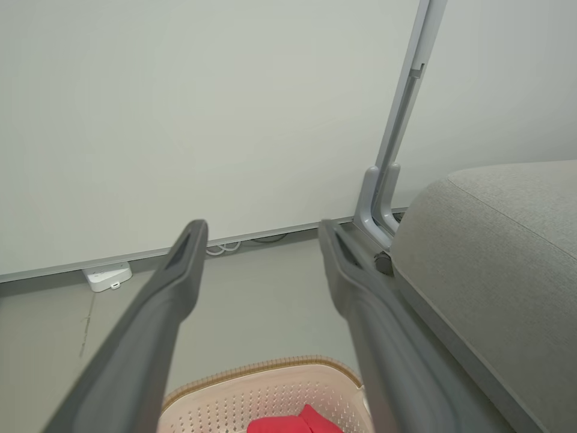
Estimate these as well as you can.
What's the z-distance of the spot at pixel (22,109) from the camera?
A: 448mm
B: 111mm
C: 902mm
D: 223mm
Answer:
A
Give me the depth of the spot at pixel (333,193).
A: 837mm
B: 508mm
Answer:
A
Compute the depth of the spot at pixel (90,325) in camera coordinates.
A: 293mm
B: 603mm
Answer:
B
